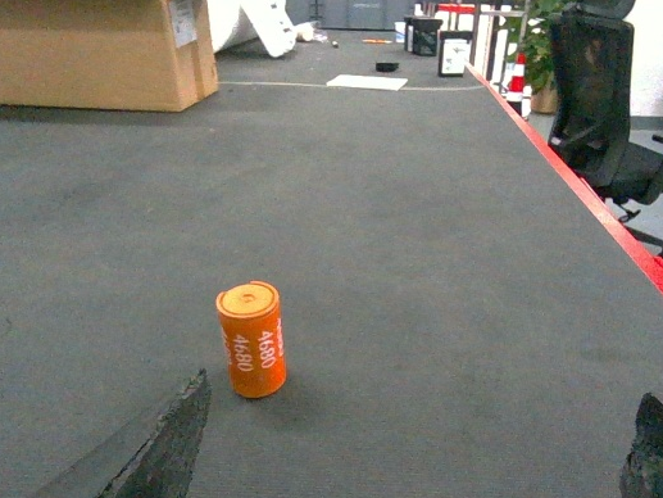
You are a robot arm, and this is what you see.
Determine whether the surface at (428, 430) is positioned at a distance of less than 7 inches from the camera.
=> no
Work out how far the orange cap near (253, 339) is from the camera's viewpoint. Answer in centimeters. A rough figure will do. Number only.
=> 37
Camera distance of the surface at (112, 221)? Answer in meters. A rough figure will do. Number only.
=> 0.70
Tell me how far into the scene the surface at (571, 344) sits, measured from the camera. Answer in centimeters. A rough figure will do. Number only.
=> 45
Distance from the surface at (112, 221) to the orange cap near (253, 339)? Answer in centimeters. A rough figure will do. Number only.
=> 41
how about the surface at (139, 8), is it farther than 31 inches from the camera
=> yes
